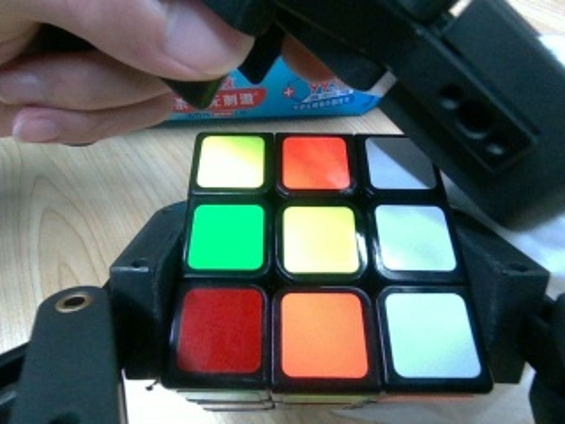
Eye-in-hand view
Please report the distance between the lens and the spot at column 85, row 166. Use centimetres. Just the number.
22.3
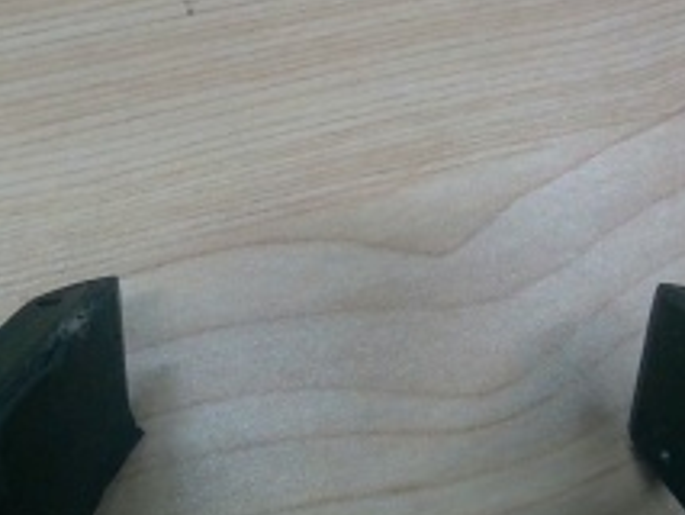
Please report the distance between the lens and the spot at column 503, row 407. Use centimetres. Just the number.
10.4
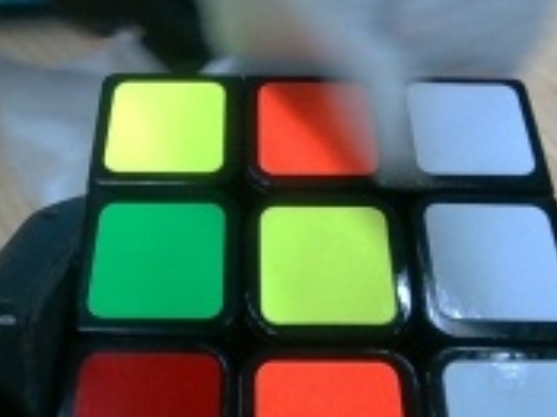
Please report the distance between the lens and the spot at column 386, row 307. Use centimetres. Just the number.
7.1
